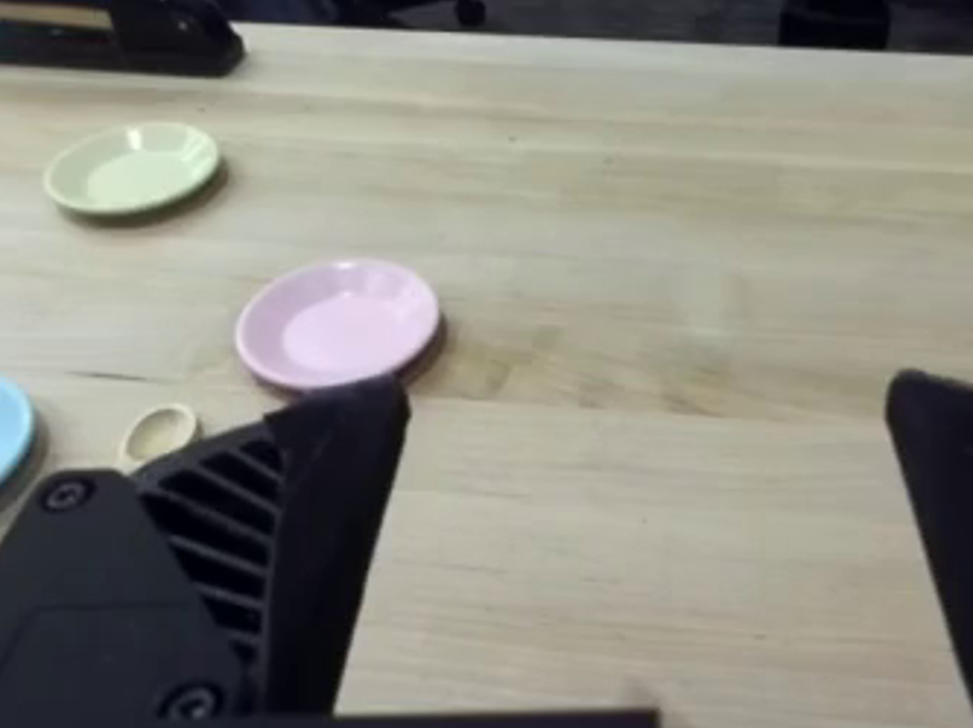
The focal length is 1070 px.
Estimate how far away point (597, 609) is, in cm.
33.4
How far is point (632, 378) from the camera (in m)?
0.415
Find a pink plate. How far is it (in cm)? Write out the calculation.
Position in the image: (337, 325)
Edge pixels: (239, 342), (436, 302)
Size in pixels = √((436 − 239)² + (342 − 302)²) = 201 px
True size ≈ 7.7 cm
Distance from the camera = focal length × true size / size in pixels = 1070 × 7.7 / 201 = 41.0 cm
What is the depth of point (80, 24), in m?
0.603
